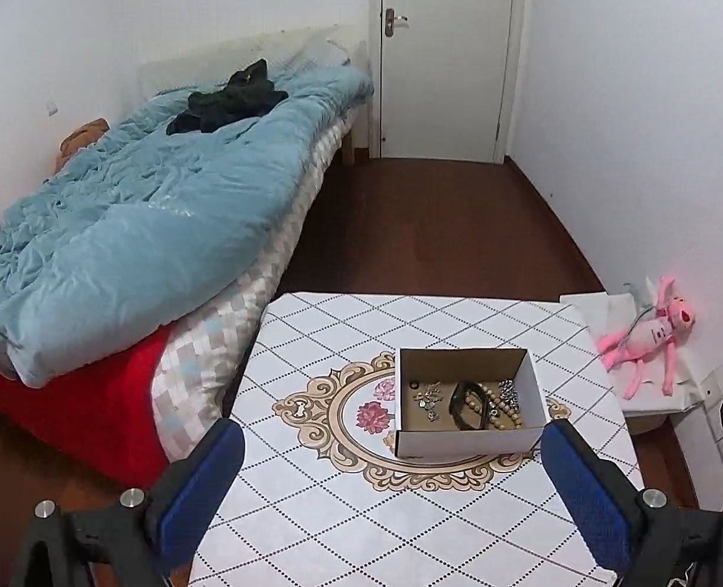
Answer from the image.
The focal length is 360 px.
Operator: Say the depth of the point at (134, 256). (Unit: mm) Digits only.
Robot: 476
Operator: What's the distance to the point at (300, 566) from the camera position? (Unit: mm) Digits only.
Robot: 304
Operator: Check whether the distance from the camera to the point at (492, 107) exceeds 910 mm. (Y/N)
Robot: Y
Operator: I'd like to know the distance between the point at (134, 256) and the point at (300, 566). (Unit: mm) Digits only.
Robot: 480
Operator: i need the depth for the point at (574, 409)
(Unit: mm) Digits only.
Robot: 433
